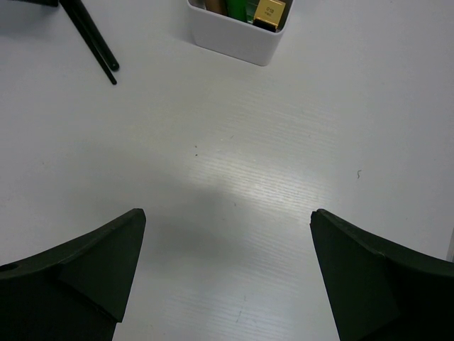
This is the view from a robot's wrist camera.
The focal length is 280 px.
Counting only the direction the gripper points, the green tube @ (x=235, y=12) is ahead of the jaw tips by 8.6 inches.
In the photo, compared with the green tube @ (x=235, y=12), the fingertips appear lower.
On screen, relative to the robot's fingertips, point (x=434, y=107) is higher.
